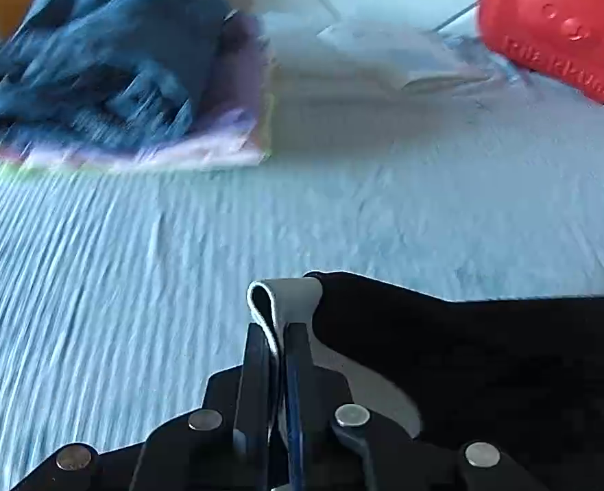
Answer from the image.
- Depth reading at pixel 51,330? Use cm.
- 24.7 cm
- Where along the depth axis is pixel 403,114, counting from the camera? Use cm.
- 43.1 cm
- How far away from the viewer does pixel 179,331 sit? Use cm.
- 25.7 cm
